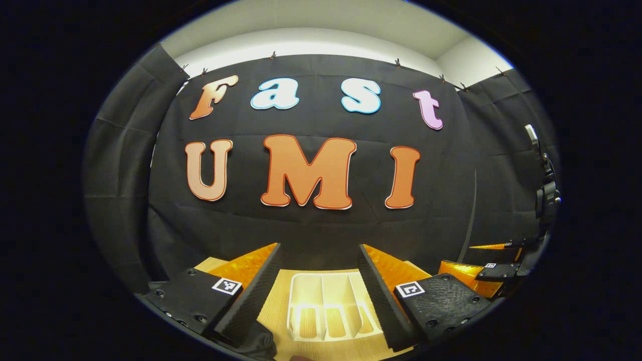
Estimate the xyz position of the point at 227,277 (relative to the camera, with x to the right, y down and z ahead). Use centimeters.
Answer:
(-5.6, 6.5, 7.1)

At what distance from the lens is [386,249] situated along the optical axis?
2.167 feet

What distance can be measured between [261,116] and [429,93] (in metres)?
0.945

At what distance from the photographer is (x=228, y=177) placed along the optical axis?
2.012 ft

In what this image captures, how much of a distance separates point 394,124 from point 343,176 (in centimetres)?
37.0

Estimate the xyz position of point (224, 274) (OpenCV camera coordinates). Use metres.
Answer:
(-0.060, 0.065, 0.074)

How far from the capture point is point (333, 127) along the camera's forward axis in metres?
0.616

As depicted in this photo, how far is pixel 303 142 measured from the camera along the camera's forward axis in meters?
0.608

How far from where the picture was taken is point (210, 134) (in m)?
0.606

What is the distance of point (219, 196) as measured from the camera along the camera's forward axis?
24.32 inches

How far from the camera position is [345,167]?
61.9cm

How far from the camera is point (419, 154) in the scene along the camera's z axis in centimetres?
64.4

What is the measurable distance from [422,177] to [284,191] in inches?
24.75

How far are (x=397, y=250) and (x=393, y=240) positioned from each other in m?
0.071

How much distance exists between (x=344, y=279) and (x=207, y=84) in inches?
50.15

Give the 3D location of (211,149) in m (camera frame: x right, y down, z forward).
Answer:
(-0.494, -0.185, 0.605)

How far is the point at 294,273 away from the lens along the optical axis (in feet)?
2.140

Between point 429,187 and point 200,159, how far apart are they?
1.119m
